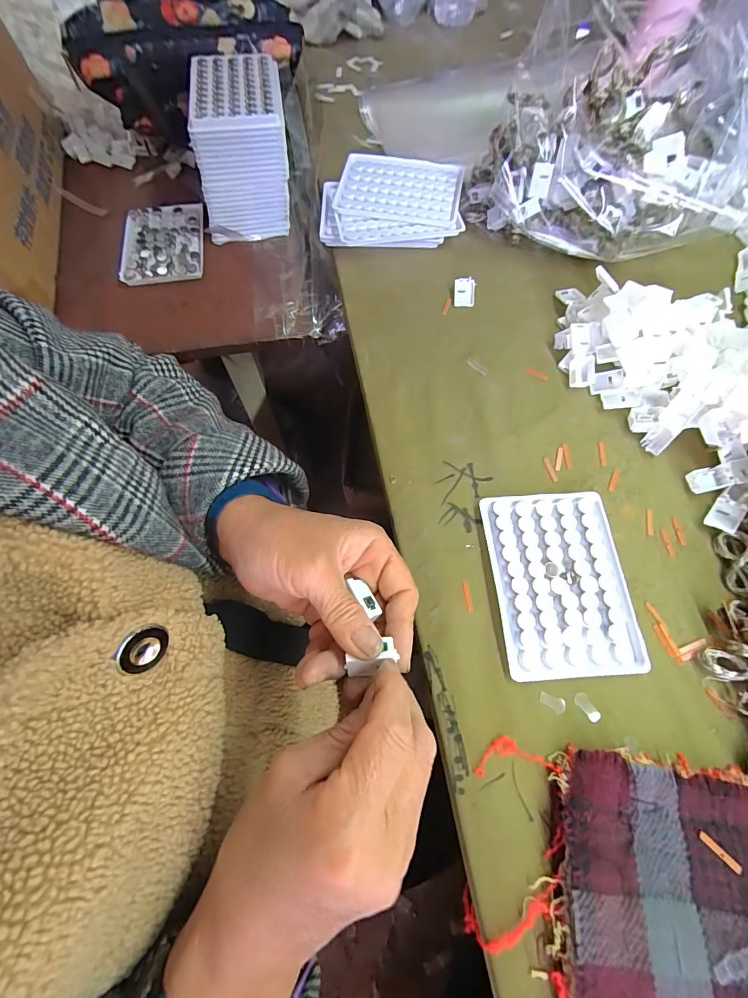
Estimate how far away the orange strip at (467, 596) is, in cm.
28.6
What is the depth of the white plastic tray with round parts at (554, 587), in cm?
28.6
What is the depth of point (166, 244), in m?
0.474
